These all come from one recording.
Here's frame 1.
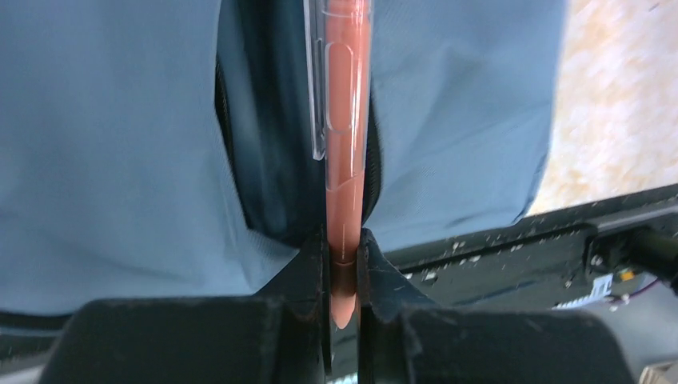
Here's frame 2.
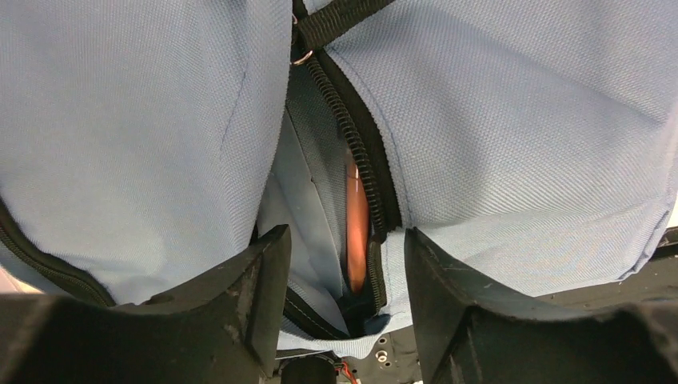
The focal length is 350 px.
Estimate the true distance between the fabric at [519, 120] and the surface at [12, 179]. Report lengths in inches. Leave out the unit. 10.1
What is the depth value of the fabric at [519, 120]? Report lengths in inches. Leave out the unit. 4.5
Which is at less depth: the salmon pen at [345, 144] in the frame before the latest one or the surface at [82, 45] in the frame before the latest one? salmon pen at [345, 144] in the frame before the latest one
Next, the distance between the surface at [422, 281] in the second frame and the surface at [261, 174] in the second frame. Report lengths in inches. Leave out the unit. 2.5
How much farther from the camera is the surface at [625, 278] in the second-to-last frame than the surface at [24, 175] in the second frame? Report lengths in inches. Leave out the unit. 13.6
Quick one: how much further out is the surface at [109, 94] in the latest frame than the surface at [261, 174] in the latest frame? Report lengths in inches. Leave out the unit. 1.9
